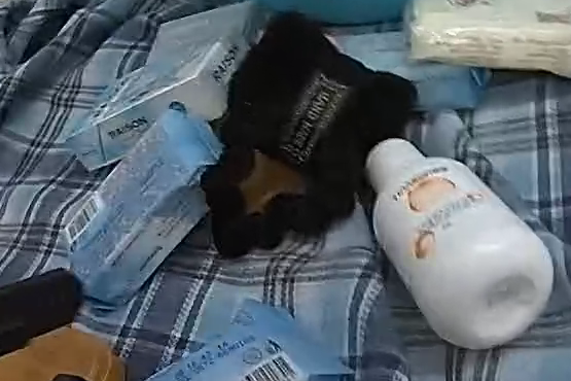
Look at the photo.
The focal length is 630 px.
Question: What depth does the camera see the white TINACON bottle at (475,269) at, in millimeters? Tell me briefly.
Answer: Roughly 165 mm.

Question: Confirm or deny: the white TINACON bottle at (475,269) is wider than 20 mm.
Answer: Yes.

